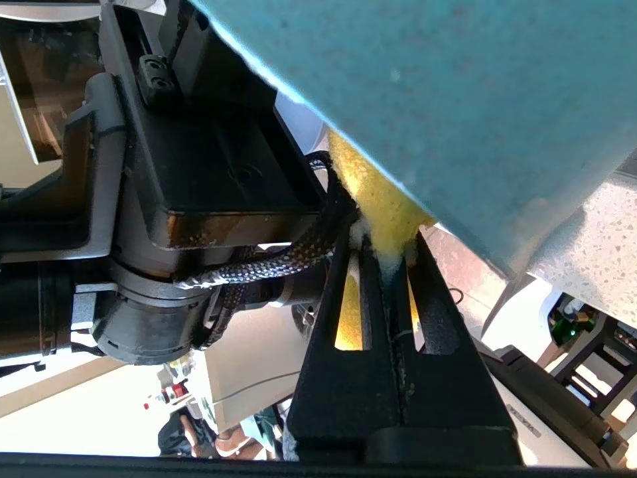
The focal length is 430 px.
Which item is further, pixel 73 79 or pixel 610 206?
pixel 73 79

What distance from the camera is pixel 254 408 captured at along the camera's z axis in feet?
5.295

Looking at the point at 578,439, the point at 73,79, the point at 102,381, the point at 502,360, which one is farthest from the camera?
the point at 102,381

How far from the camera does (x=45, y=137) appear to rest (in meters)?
1.216

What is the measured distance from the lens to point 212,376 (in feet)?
5.272

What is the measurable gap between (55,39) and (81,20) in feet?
0.268

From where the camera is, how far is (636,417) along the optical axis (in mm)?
953

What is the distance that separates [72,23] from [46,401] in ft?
10.953

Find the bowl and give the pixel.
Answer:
(476, 99)

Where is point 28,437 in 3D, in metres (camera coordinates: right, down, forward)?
(-2.167, 1.486, 3.266)

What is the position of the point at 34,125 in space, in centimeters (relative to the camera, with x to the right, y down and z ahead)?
(-77.1, -31.0, 119.2)

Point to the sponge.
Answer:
[376, 192]

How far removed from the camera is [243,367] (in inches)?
66.09

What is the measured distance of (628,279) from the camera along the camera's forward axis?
0.286 metres

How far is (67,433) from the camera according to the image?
11.003 feet

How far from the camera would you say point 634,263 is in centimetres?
28.0

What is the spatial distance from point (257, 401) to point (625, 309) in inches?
59.57

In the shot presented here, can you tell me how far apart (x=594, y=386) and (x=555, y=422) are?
0.501m
